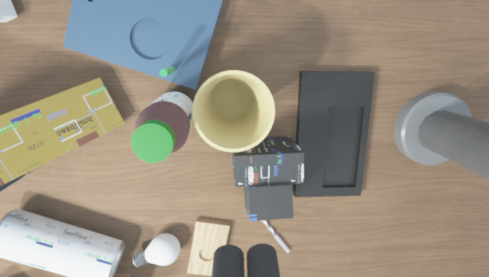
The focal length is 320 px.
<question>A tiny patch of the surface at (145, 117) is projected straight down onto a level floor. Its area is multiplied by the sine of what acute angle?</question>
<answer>18 degrees.</answer>
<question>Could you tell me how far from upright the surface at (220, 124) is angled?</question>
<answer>7 degrees.</answer>
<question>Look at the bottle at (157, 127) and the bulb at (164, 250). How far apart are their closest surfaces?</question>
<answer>0.131 m.</answer>
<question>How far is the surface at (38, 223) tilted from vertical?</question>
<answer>11 degrees.</answer>
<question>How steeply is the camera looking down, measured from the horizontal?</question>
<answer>74 degrees.</answer>
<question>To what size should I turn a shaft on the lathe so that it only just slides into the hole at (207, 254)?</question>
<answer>0.022 m.</answer>
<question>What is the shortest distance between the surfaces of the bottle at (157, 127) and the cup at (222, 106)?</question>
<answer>0.004 m.</answer>
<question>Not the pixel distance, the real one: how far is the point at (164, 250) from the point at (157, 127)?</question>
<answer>0.207 m.</answer>
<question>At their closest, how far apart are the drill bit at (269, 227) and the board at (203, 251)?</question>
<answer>0.036 m.</answer>
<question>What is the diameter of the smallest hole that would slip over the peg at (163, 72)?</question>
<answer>0.007 m.</answer>
